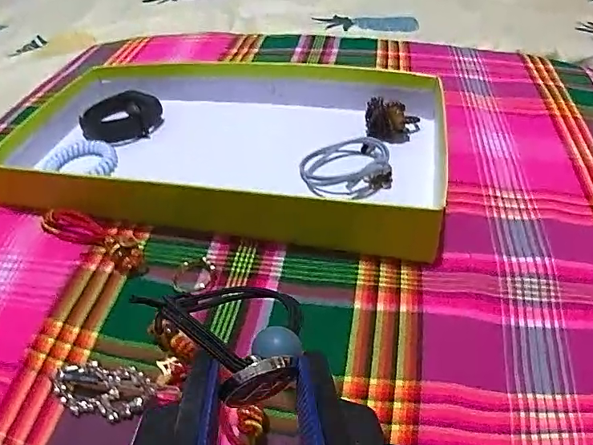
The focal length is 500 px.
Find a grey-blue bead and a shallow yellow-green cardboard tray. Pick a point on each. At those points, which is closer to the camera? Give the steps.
Grey-blue bead: pixel (277, 341), depth ≈ 12.7 cm
Shallow yellow-green cardboard tray: pixel (357, 226), depth ≈ 22.7 cm
Comparison: 12.7 < 22.7
Closer: grey-blue bead
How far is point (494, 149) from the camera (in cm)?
29.8
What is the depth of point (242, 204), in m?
0.239
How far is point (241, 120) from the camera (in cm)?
34.6
